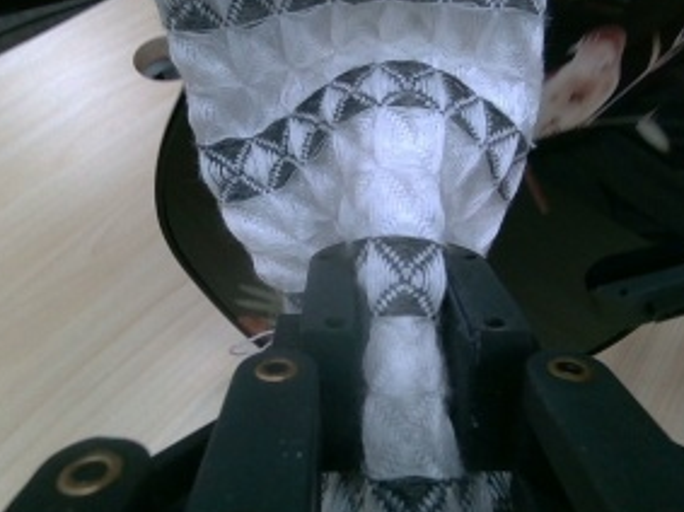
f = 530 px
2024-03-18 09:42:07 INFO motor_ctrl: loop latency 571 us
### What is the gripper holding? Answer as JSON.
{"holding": "patterned cloth"}

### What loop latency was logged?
571 us

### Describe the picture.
A dark gripper holds a white cloth with dark patterned bands above a light wooden table with a dark object on it.

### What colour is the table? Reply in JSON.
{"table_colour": "light wood"}

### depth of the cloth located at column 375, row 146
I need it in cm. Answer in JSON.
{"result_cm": 9.2}

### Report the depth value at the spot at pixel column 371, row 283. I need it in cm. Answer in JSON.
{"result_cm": 8.4}

